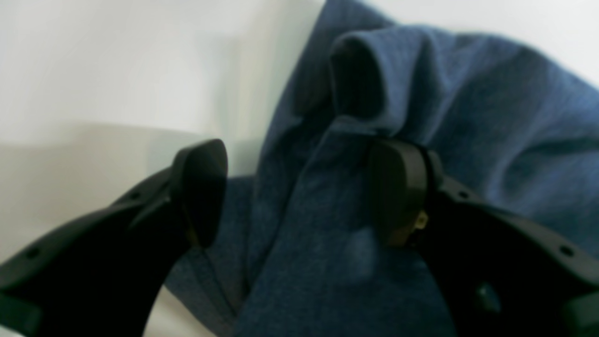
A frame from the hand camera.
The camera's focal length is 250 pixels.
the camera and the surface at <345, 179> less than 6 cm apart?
No.
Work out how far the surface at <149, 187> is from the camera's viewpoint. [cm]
About 7.8 cm.
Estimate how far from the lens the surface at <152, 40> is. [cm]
About 12.2 cm.
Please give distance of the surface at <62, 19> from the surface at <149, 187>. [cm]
About 11.4 cm.
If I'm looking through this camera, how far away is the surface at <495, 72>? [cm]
About 10.5 cm.
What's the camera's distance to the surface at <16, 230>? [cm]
About 14.5 cm.
